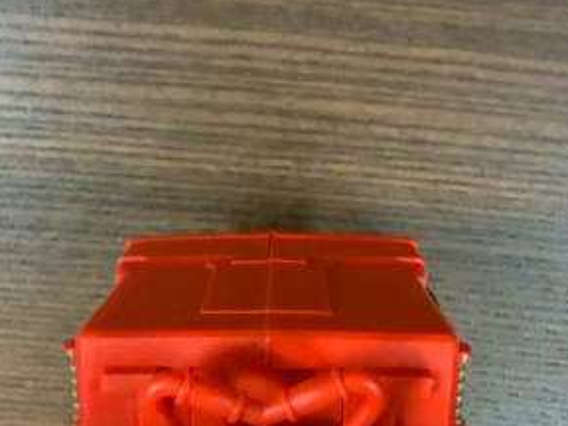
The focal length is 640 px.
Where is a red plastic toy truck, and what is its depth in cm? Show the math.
Position in the image: (267, 354)
Endpoints: (79, 402), (458, 402)
Size in the image = 458 - 79 = 379 px
True size ≈ 4.3 cm
Depth = focal length × true size / size in the image = 640 × 4.3 / 379 = 7.3 cm
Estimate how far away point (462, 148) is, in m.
0.14
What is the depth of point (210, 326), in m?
0.07
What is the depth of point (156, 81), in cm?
13.2
